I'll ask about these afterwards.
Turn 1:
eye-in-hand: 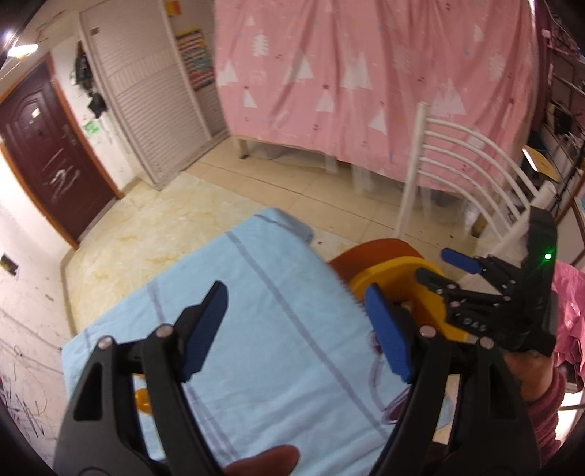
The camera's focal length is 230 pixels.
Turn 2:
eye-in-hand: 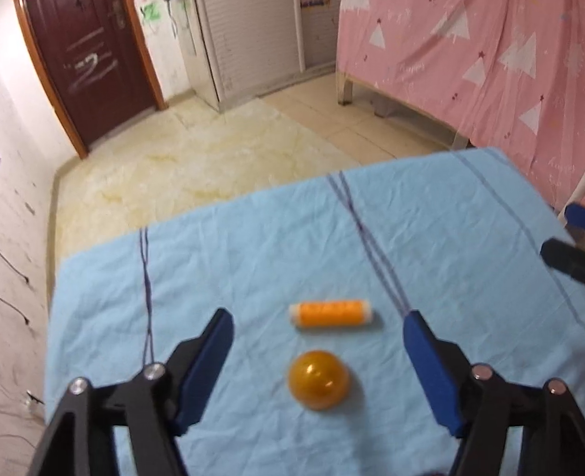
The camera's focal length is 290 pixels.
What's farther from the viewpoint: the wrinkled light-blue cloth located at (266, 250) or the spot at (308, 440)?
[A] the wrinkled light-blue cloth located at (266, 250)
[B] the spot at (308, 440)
A
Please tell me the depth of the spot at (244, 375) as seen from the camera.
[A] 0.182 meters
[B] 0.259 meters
A
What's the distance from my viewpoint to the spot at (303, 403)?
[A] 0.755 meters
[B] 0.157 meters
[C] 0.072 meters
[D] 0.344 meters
B
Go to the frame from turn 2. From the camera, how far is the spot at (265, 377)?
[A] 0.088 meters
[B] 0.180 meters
B
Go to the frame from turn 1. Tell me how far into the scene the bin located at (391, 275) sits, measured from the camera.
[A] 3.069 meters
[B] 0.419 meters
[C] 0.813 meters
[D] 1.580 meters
B
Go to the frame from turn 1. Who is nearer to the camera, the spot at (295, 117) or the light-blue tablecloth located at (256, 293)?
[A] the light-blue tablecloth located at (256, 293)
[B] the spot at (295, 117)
A
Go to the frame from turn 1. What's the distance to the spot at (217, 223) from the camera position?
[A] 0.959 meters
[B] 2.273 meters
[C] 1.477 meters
C
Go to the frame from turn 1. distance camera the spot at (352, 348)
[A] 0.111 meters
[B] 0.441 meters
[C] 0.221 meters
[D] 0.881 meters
C
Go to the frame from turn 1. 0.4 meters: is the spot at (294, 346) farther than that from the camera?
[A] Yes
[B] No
B
